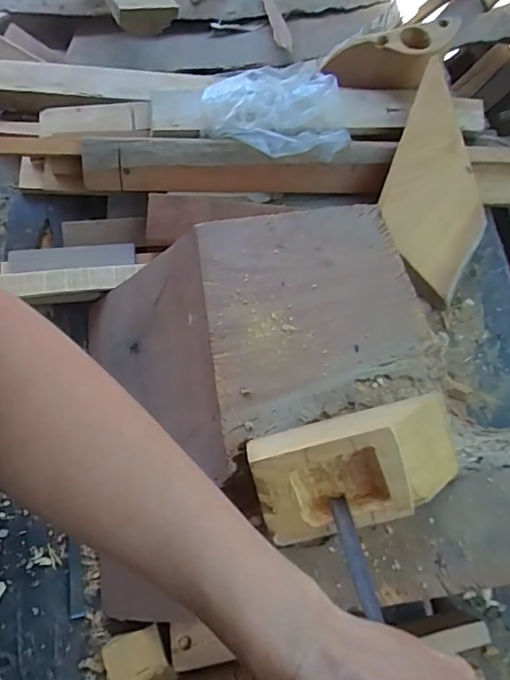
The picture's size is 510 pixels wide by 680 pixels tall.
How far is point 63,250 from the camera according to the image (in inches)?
22.63

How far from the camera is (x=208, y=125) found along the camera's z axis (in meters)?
0.58

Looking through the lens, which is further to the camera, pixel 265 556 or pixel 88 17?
pixel 88 17

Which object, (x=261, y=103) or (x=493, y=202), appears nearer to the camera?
(x=261, y=103)

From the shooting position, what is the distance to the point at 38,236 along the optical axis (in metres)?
0.61

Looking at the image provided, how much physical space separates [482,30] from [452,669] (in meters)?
1.27

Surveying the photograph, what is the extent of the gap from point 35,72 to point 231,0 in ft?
2.45

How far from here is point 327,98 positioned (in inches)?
22.29

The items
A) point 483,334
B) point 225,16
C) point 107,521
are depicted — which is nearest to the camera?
point 107,521

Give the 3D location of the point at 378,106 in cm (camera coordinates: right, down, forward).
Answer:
(14.7, -27.9, 61.5)

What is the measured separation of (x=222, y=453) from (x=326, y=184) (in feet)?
1.13

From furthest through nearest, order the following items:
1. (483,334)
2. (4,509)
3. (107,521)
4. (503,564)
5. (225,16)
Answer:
(225,16)
(483,334)
(4,509)
(503,564)
(107,521)

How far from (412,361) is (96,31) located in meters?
1.32

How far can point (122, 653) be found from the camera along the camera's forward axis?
1.479 ft

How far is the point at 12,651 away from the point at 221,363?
0.34m

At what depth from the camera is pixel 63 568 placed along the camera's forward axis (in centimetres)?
50.8

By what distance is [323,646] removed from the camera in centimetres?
22.9

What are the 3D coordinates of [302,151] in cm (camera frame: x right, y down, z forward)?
(5.2, -20.5, 56.1)

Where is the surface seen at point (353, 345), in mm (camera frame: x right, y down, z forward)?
(80, 5, 420)

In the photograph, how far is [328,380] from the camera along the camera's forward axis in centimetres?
40.9

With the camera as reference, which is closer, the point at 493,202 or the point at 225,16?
the point at 493,202

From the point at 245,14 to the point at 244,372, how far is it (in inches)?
44.03

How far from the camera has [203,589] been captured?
226 mm
